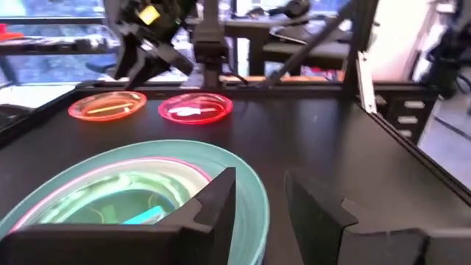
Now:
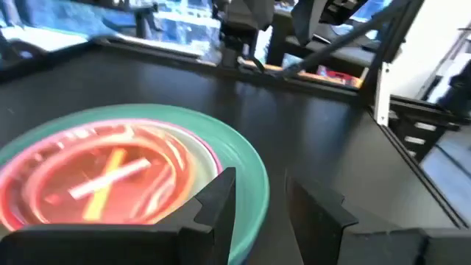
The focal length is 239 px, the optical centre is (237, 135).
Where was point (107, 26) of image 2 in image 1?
[91, 69]
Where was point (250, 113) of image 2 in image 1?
[241, 129]
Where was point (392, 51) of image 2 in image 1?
[365, 39]
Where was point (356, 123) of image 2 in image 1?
[347, 116]
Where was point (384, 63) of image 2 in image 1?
[360, 53]
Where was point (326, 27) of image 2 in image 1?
[299, 29]
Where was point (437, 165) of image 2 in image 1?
[439, 136]
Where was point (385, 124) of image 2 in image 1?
[374, 111]
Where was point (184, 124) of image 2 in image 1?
[178, 155]
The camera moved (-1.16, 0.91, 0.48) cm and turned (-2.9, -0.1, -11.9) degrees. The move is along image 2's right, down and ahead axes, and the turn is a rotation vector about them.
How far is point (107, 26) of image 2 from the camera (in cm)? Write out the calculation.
Match in image 1: (91, 69)
Lens distortion: small
Without the rotation = (91, 69) rotated by (2.9, 0.1, 11.9) degrees = (107, 27)
Parallax in y = 27 - 26 = 1 px, too small to triangulate
Estimated depth: about 269.6 cm
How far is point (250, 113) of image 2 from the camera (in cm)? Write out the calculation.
Match in image 1: (241, 129)
Lens distortion: small
Without the rotation = (241, 129) rotated by (2.9, 0.1, 11.9) degrees = (244, 118)
Parallax in x = 244 - 250 = -6 px, too small to triangulate
Estimated depth: about 46.0 cm
